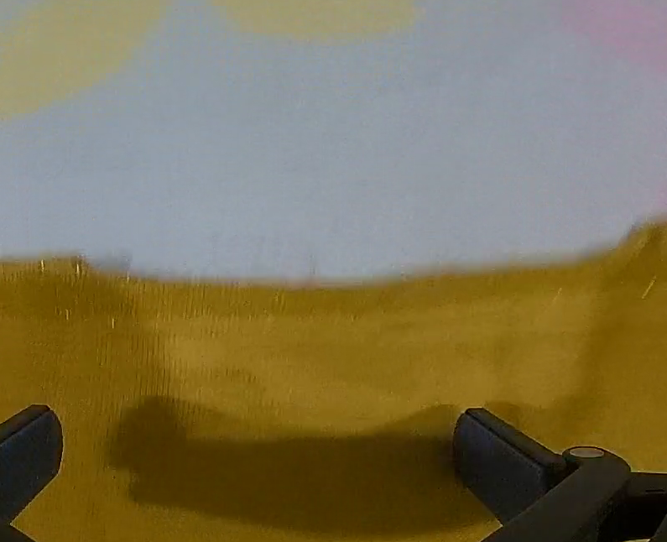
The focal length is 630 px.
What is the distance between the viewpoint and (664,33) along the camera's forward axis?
250mm

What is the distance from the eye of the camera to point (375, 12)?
0.826 feet

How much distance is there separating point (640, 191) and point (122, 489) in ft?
0.62

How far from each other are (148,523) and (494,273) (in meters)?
0.12

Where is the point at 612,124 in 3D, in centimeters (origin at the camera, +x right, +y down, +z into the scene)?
(10.7, -5.5, 21.8)

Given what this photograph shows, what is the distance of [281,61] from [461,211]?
0.312 ft

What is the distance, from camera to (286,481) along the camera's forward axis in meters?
0.15

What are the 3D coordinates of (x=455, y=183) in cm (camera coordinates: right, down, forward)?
(4.1, -2.9, 20.4)

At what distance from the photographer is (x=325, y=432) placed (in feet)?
0.51

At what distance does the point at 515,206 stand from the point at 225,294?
0.318 ft

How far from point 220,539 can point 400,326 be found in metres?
0.07

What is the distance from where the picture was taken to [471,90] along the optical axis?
227 millimetres

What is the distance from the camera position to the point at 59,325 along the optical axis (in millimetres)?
170

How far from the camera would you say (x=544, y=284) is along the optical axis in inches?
6.99

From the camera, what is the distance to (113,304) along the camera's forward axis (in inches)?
6.89

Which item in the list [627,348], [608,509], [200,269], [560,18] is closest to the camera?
[608,509]

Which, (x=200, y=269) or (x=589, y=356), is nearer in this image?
(x=589, y=356)

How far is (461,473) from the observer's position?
13.6 cm

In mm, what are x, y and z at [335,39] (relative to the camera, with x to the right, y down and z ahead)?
(2, -93, 242)

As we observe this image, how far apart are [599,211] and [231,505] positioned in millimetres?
148

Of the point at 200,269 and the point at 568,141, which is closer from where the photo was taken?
the point at 200,269

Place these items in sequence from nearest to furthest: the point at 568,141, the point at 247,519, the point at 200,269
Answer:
the point at 247,519, the point at 200,269, the point at 568,141
